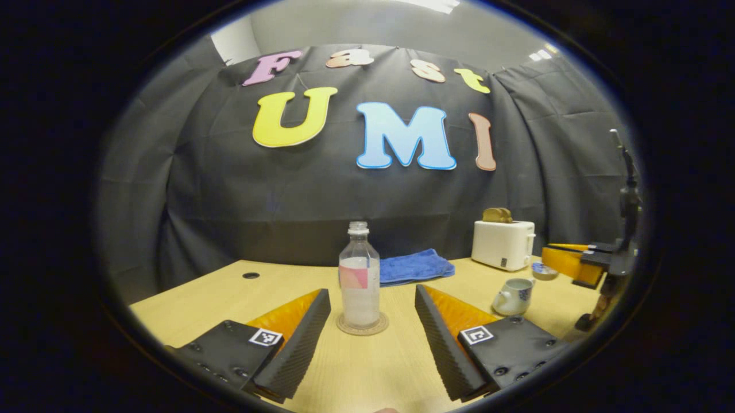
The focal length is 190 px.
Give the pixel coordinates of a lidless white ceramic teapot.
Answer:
(514, 296)

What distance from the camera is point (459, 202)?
0.658 metres

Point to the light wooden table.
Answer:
(356, 367)

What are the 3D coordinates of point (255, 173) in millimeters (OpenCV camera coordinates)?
(-419, -154, 580)

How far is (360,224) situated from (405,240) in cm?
41.4

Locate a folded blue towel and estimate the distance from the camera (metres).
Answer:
[413,266], 0.543 metres

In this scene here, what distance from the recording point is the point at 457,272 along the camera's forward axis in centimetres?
51.4

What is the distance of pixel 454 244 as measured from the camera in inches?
25.87

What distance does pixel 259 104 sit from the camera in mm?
579

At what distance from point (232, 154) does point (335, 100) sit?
49.2cm

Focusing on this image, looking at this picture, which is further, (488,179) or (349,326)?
(488,179)

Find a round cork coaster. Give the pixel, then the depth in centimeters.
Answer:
[363, 326], 26.6 centimeters

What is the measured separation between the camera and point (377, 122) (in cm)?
62.7

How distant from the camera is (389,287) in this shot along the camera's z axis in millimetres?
458

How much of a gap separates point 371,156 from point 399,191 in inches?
6.78

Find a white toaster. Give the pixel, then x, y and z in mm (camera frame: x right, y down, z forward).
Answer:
(503, 244), at (435, 126, 460)

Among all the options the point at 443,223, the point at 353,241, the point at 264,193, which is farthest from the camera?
the point at 443,223

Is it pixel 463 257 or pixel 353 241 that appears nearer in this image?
pixel 353 241

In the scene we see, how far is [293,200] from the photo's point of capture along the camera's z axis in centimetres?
59.7

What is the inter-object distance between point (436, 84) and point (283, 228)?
1018 mm

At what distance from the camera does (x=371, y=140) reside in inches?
24.52

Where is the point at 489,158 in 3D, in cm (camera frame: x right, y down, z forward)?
(56.2, -26.9, 68.2)
